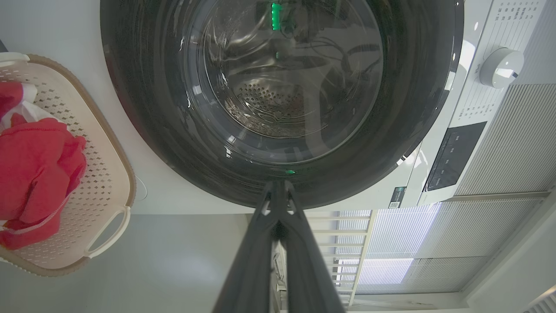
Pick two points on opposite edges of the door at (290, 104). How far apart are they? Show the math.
Physical span ≈ 49.8 cm
Endpoints: (122, 104), (437, 104)
Span in pixels = 437 - 122 = 315 px
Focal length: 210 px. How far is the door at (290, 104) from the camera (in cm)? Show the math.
Depth = focal length × physical span / span in pixels = 210 × 49.8 / 315 = 33.2 cm
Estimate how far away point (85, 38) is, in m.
0.308
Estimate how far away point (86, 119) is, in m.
0.365
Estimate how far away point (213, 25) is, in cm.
32.5
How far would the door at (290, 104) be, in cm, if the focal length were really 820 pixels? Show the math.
Depth = focal length × physical span / span in pixels = 820 × 49.8 / 315 = 129.6 cm
